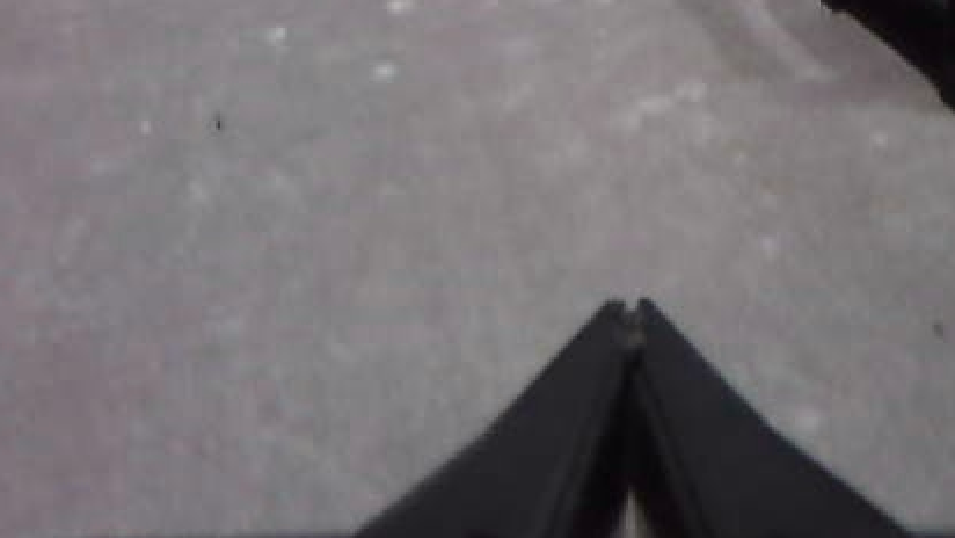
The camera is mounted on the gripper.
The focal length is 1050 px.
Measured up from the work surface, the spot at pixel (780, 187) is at 0.0 centimetres.
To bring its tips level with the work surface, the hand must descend 14.4 centimetres.
